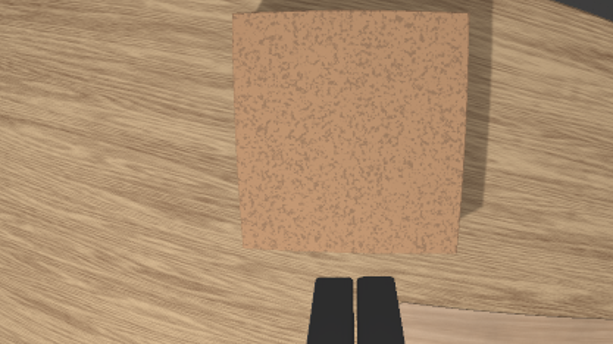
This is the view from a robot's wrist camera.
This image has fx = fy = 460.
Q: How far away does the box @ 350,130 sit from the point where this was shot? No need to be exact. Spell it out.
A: Thirty centimetres
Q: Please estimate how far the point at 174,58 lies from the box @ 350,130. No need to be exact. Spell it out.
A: Sixteen centimetres
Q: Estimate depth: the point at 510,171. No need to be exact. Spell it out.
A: Thirty-five centimetres
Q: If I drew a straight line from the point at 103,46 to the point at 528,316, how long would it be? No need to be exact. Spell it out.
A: Forty-five centimetres
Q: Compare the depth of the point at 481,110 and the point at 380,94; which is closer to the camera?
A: The point at 380,94
